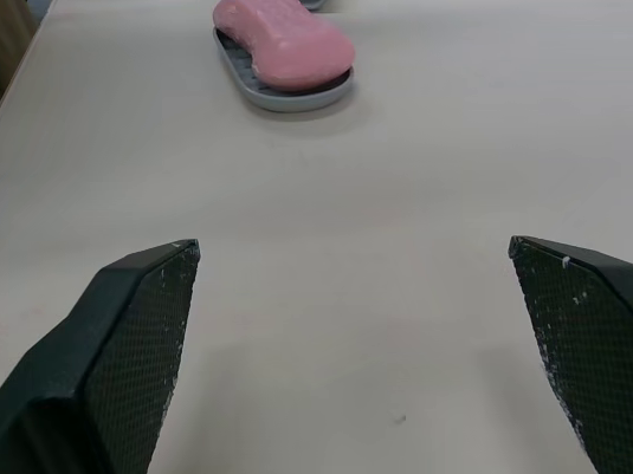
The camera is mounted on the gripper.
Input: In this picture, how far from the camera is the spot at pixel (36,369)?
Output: The spot at pixel (36,369) sits about 5.9 centimeters away.
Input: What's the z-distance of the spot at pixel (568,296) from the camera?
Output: That's 8.2 centimeters.
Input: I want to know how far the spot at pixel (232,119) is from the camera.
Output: Close to 21.3 centimeters.
